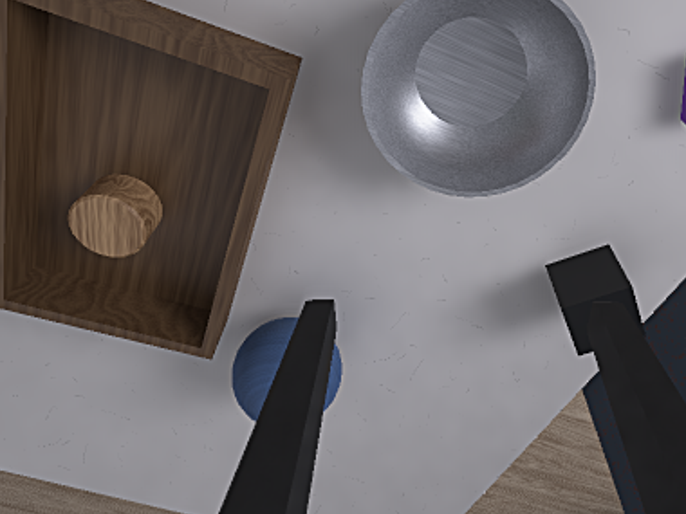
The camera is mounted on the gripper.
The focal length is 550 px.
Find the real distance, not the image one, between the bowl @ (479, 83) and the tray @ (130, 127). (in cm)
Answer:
18.4
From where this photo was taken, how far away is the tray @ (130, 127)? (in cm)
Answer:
30.4
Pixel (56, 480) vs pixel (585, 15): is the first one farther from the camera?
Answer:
yep
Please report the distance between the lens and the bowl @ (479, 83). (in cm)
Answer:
26.7
